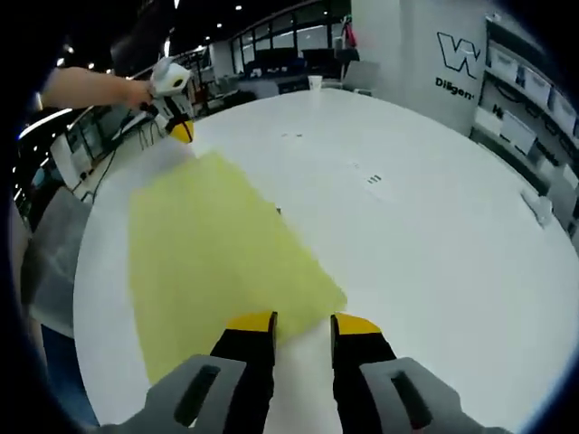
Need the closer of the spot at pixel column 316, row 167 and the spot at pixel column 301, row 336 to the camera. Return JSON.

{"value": "spot at pixel column 301, row 336"}

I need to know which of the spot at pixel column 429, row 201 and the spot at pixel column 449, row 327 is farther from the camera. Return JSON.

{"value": "spot at pixel column 429, row 201"}

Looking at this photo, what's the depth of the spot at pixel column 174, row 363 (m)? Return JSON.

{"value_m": 0.114}

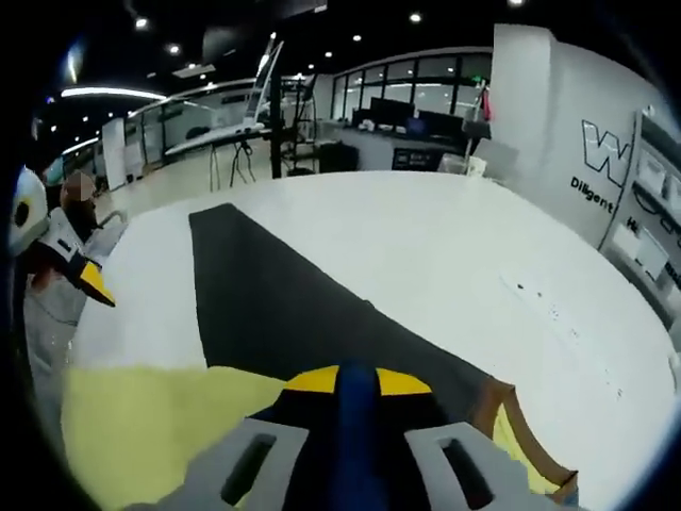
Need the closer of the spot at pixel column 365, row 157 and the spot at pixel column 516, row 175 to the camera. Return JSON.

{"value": "spot at pixel column 516, row 175"}

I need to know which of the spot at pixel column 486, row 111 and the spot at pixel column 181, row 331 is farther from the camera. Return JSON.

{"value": "spot at pixel column 486, row 111"}

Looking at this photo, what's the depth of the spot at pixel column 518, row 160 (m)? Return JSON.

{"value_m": 1.586}

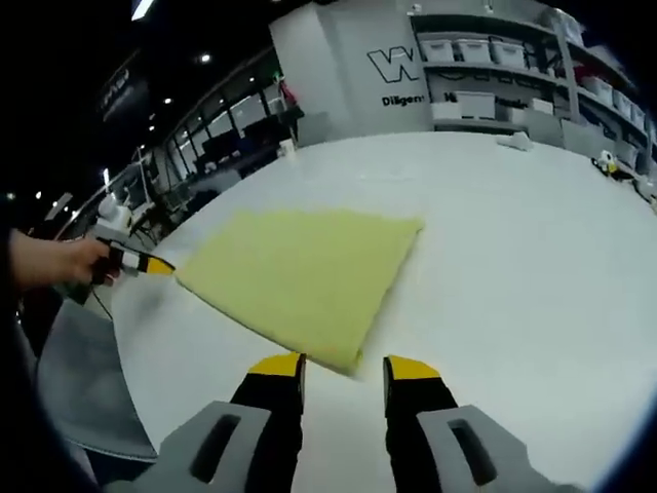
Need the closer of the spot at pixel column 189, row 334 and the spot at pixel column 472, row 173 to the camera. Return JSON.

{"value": "spot at pixel column 189, row 334"}

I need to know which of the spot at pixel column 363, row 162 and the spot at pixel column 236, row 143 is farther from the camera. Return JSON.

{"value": "spot at pixel column 236, row 143"}

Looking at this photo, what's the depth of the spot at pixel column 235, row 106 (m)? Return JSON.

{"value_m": 3.277}

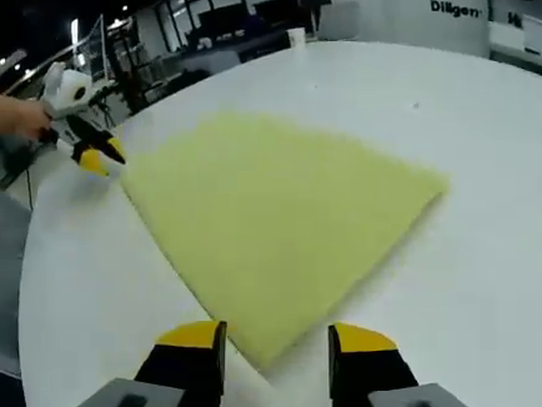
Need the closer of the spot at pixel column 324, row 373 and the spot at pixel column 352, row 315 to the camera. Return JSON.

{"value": "spot at pixel column 324, row 373"}

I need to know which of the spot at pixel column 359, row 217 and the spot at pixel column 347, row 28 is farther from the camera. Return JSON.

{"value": "spot at pixel column 347, row 28"}

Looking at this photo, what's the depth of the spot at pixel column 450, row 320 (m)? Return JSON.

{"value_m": 0.120}

